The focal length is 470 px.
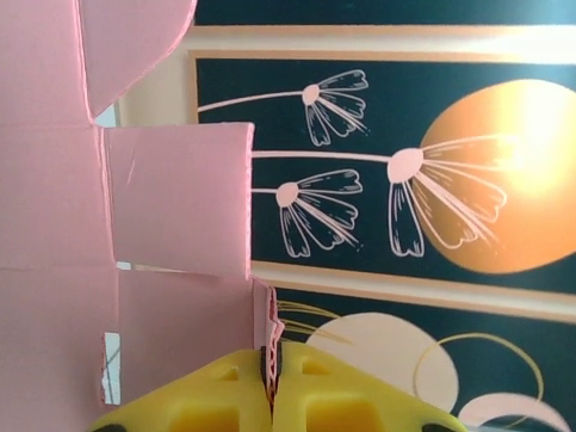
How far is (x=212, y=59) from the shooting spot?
0.643 metres

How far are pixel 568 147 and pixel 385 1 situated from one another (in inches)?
11.54

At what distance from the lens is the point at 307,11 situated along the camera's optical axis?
601mm

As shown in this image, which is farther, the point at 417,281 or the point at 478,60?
the point at 417,281

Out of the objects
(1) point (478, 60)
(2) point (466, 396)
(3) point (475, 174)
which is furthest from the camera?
(2) point (466, 396)

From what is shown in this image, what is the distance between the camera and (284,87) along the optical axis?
25.28 inches

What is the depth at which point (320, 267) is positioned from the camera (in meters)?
0.734

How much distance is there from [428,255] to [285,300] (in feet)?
0.761

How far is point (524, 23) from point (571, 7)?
50 mm

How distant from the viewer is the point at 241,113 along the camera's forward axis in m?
0.665

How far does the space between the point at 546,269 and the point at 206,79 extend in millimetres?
541

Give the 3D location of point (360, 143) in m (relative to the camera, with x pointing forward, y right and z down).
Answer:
(0.653, 0.099, -0.099)

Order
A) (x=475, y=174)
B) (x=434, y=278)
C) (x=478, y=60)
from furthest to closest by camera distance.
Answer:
(x=434, y=278), (x=475, y=174), (x=478, y=60)

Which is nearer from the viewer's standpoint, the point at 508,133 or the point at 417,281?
the point at 508,133

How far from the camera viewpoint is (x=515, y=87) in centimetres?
59.3

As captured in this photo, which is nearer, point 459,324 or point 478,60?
point 478,60

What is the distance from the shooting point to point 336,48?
61.2 cm

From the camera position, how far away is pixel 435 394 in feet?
2.560

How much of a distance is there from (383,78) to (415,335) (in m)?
0.394

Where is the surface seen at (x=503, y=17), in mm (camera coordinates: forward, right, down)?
(567, 258, -237)

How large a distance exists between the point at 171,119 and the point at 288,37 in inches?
8.22

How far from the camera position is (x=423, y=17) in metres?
0.582

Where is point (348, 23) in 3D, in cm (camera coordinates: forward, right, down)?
(59.9, 7.8, -24.7)
